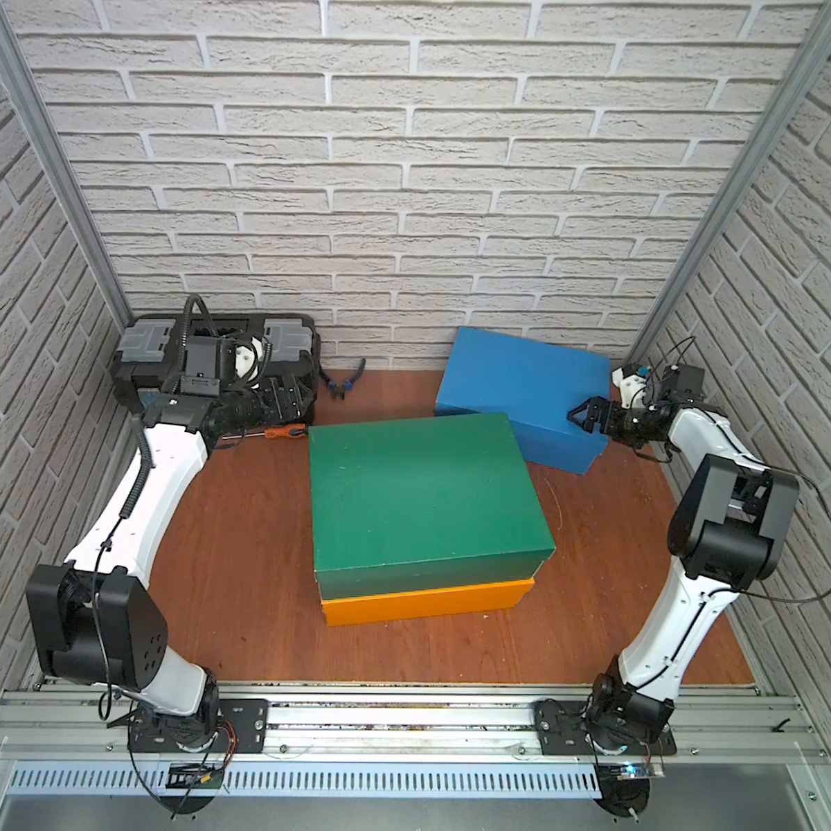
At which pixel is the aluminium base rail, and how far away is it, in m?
(375, 723), 0.772 m
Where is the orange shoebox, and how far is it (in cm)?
(339, 610), 78.3 cm
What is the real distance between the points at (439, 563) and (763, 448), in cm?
61.1
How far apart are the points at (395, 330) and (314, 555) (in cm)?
65.6
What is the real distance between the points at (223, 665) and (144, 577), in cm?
43.3
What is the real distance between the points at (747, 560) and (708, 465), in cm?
11.0
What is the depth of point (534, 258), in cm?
103.6
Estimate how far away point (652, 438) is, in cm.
85.3
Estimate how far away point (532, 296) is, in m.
1.11
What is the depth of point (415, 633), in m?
0.85
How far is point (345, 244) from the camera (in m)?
1.02
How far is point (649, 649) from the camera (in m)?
0.63
